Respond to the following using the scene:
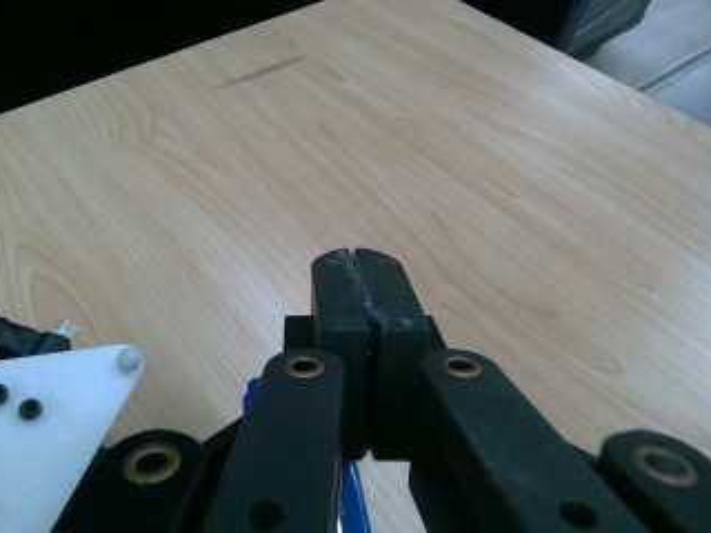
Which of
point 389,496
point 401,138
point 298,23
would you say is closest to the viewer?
point 389,496

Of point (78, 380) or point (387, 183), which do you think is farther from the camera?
point (387, 183)

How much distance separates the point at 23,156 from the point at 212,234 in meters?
0.163

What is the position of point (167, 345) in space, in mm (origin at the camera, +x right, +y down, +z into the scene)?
(-100, 42, 250)

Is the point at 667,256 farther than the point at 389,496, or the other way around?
the point at 667,256

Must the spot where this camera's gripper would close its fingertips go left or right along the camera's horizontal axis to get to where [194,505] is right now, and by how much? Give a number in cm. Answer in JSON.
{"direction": "left", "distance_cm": 1.7}

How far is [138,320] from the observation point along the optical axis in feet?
0.845

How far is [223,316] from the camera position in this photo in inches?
10.39

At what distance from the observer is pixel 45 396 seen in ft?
0.318

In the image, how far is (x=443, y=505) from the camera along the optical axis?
0.225ft

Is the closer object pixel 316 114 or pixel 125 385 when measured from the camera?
pixel 125 385

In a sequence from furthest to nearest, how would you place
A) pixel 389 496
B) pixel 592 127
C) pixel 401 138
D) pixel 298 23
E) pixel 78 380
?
pixel 298 23, pixel 592 127, pixel 401 138, pixel 389 496, pixel 78 380

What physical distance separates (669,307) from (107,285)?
0.325 metres

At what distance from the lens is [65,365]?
0.337 feet

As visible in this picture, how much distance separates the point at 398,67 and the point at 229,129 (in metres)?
0.163

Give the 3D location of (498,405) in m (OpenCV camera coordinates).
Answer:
(0.019, 0.018, 0.065)

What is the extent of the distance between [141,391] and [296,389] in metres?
0.202

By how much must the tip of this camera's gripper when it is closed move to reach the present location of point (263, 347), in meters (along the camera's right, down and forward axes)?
(-0.049, 0.037, 0.142)

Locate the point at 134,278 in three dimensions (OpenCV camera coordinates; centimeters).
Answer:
(-13.0, 0.7, 27.4)

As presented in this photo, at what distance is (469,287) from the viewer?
29.0cm

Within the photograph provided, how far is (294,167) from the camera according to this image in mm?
340

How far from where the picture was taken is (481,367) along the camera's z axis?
0.072m

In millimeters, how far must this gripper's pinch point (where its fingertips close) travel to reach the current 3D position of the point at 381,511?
143

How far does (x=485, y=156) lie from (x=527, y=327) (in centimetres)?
14.2

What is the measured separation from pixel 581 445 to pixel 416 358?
20.1 centimetres

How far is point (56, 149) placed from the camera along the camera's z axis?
1.097ft

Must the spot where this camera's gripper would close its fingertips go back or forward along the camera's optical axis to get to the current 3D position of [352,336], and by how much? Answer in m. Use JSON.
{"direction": "back", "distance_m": 0.035}
